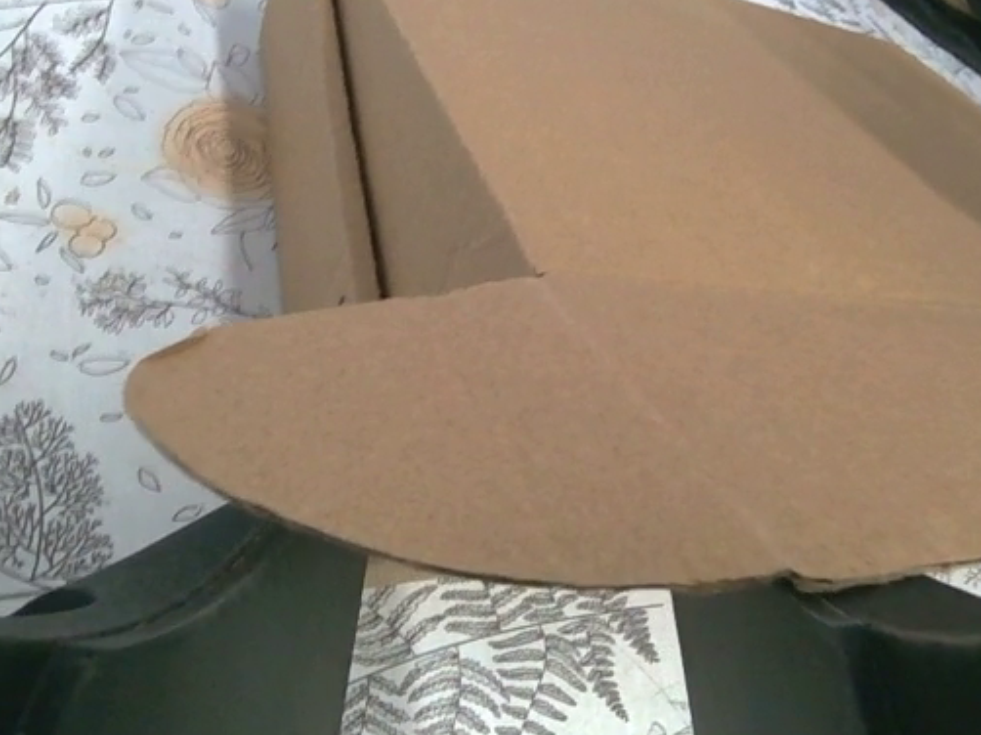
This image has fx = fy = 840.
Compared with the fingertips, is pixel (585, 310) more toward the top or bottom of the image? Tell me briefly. Pixel (585, 310) is closer to the top edge than the fingertips.
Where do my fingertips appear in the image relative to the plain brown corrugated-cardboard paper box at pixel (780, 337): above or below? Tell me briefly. The fingertips appear below the plain brown corrugated-cardboard paper box at pixel (780, 337) in the image.
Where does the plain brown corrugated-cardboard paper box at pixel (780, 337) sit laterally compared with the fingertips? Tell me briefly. That's 3.9 cm to the right.
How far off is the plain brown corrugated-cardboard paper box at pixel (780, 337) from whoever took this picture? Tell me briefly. 12.4 cm.
